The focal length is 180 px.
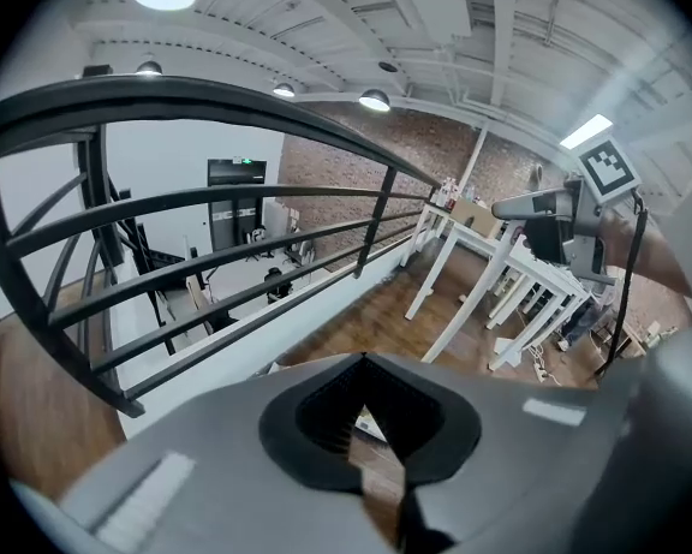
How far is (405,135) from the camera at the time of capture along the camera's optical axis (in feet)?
10.250

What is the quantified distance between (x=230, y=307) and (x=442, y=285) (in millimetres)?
1951

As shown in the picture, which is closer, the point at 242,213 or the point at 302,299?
the point at 302,299

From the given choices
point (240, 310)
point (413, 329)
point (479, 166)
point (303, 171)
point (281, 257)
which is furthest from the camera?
point (281, 257)

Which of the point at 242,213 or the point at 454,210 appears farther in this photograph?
the point at 242,213

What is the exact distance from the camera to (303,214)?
18.584ft

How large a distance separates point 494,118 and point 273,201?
676.3cm

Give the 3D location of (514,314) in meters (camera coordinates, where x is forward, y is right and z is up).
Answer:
(1.723, 2.093, -0.502)

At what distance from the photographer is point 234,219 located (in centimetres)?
554.3

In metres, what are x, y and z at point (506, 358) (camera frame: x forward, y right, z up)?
(0.917, 1.072, -0.577)

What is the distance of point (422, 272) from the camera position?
197.6 centimetres

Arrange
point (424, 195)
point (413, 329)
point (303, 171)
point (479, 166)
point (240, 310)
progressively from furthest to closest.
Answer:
point (303, 171)
point (240, 310)
point (424, 195)
point (479, 166)
point (413, 329)

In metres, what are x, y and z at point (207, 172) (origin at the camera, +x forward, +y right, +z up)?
(3.905, -3.903, 2.820)

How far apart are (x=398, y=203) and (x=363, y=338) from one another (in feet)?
11.734

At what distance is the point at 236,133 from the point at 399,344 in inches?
247.03

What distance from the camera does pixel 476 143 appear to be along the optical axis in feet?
7.918

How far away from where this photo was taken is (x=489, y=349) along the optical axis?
1.183 metres

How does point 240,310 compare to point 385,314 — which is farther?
point 240,310

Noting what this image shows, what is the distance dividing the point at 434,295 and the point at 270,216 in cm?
623.0

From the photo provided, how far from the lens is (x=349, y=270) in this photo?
1.215 metres

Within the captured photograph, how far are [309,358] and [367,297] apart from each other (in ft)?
2.203

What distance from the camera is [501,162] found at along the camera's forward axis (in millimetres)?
2291

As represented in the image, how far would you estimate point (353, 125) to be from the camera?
366.8cm
